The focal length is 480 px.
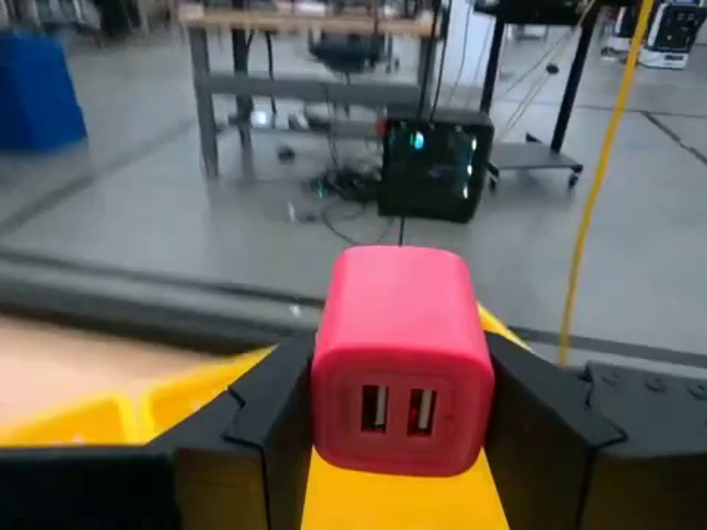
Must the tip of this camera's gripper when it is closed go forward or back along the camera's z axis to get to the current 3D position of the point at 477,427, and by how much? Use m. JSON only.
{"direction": "back", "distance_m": 0.024}

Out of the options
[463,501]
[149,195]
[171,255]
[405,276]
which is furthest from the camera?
[149,195]

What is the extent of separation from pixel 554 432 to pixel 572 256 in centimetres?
232.2

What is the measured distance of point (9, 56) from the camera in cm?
258.6

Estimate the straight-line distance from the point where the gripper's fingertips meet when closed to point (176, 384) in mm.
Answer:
107

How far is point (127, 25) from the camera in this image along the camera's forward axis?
17.321 feet

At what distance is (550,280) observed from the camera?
2.002 meters

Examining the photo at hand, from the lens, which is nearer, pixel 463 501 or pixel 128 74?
pixel 463 501

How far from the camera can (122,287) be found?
71.40 inches

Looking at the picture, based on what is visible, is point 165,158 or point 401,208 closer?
point 401,208

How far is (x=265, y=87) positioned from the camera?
2.540 m

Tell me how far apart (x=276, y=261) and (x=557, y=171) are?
2041 millimetres

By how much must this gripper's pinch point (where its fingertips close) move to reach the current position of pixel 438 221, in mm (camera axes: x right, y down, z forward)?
(415, -236, 2304)

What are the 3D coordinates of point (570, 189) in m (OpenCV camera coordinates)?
(1.293, -0.450, 2.871)

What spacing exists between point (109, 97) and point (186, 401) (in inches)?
187.59

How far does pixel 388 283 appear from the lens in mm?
98

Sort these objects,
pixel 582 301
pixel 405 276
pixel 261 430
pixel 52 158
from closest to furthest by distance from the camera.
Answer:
pixel 261 430, pixel 405 276, pixel 582 301, pixel 52 158

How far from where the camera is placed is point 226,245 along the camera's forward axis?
2120 mm

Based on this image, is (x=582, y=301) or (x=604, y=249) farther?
(x=604, y=249)

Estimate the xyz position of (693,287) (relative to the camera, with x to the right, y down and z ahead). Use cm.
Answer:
(141.4, 9.6, 200.5)

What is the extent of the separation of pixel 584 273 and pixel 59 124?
3.124 metres

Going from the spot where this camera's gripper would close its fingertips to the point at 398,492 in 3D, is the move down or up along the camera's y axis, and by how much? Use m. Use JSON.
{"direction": "down", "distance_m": 0.075}

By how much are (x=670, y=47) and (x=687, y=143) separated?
1.830 metres

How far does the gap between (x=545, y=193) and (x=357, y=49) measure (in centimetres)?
158.9

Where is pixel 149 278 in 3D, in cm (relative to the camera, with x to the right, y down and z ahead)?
(-80.9, 5.6, 187.7)

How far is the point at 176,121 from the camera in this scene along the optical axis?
365.1cm

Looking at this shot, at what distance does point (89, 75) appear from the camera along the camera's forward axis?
464.0 centimetres
